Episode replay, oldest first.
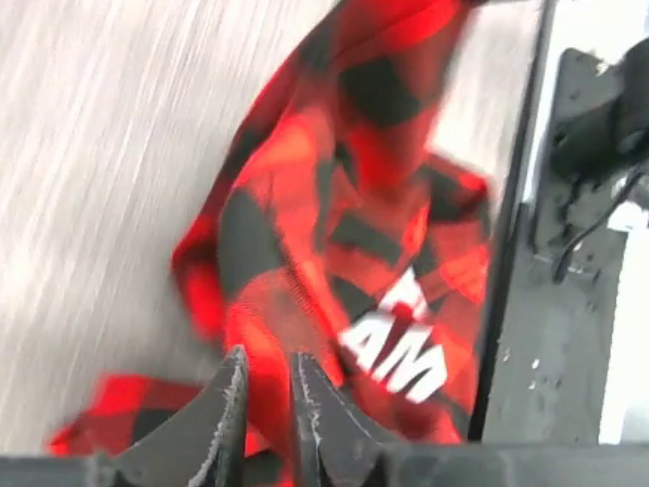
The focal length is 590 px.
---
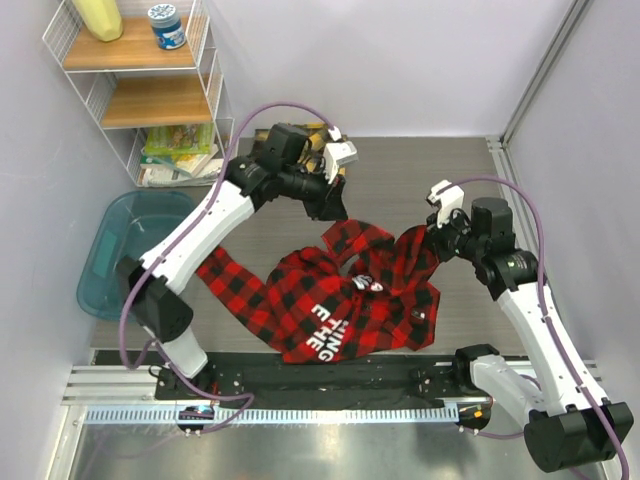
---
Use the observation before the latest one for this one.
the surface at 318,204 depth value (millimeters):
235
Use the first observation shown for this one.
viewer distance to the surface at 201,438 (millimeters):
84
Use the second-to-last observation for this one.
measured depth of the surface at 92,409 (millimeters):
359
